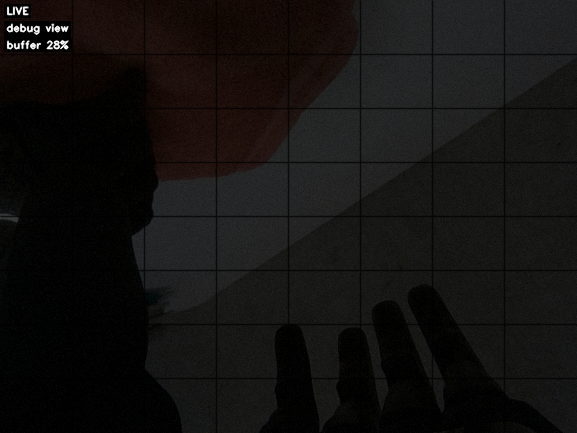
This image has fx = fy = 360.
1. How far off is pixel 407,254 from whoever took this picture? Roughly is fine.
roughly 65cm
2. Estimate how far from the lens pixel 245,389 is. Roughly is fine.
roughly 84cm
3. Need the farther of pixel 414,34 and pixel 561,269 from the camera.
pixel 561,269
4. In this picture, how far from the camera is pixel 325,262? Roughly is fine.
roughly 74cm
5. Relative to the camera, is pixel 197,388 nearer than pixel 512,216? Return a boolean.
false
